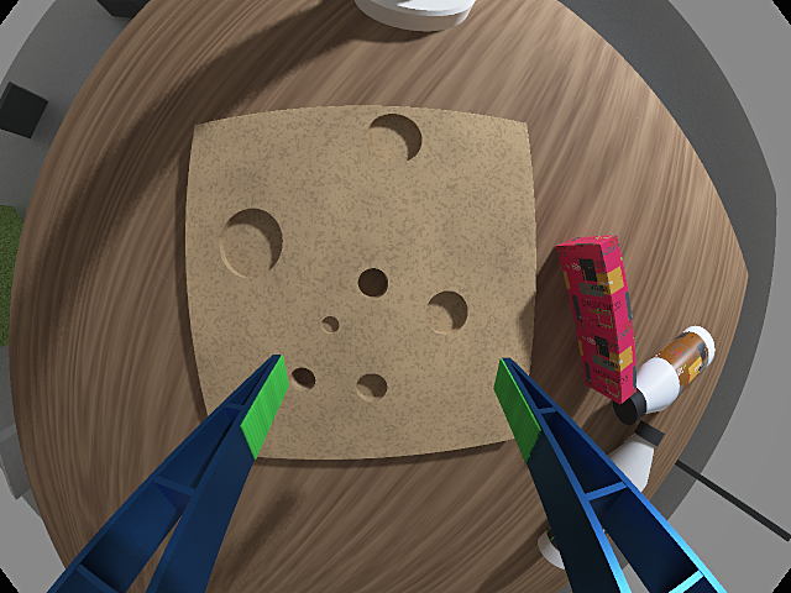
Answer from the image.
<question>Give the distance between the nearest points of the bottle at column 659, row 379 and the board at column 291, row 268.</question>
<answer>9.2 centimetres</answer>
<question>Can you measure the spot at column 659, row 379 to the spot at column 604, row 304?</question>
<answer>10.8 centimetres</answer>
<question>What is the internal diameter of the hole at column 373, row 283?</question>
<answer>1.6 centimetres</answer>
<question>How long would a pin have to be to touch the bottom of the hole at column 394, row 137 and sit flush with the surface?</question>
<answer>0.6 centimetres</answer>
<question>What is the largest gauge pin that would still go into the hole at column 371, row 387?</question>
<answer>1.8 centimetres</answer>
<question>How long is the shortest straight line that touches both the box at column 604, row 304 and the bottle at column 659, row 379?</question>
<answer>1.8 centimetres</answer>
